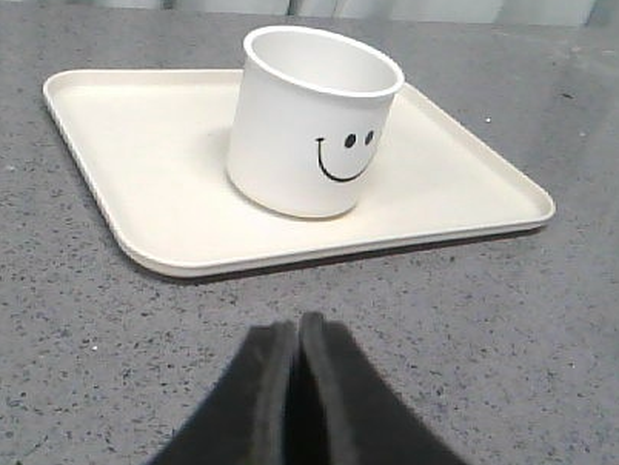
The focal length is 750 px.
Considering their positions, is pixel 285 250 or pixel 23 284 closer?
pixel 23 284

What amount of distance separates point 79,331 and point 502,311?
224mm

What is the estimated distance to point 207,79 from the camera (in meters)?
0.559

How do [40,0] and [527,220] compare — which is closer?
[527,220]

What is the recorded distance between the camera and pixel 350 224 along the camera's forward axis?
45.2 centimetres

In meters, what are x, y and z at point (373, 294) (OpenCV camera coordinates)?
(0.034, 0.033, 0.403)

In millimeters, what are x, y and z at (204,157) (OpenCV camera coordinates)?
(-67, -47, 476)

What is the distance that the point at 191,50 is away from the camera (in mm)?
621

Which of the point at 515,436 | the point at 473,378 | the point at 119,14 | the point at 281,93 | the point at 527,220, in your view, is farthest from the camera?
the point at 119,14

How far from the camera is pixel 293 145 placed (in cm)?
41.0

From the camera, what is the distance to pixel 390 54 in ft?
2.375

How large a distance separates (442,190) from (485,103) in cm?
18.9

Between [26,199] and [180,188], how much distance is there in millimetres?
85

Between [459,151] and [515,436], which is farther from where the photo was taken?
[459,151]

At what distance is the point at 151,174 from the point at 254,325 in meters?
0.125

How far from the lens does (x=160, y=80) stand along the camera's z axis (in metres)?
0.541

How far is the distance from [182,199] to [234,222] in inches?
1.35

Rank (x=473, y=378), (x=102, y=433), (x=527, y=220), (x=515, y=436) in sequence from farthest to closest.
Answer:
(x=527, y=220)
(x=473, y=378)
(x=515, y=436)
(x=102, y=433)

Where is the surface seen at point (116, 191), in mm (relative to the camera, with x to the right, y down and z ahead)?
(-109, -23, 422)

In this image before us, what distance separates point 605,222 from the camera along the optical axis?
53.4 centimetres

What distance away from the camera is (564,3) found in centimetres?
97.5

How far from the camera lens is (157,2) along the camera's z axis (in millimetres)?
697

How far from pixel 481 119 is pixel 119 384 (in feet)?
1.398
